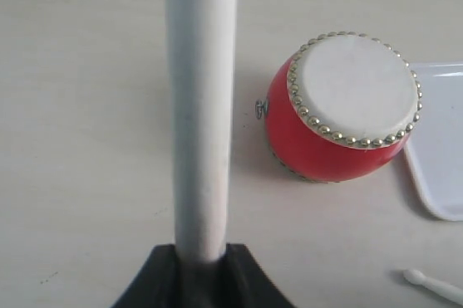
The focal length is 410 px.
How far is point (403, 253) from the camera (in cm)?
41.7
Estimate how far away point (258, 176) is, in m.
0.44
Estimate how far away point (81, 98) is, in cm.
46.3
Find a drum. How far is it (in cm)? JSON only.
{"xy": [342, 105], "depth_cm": 35.5}
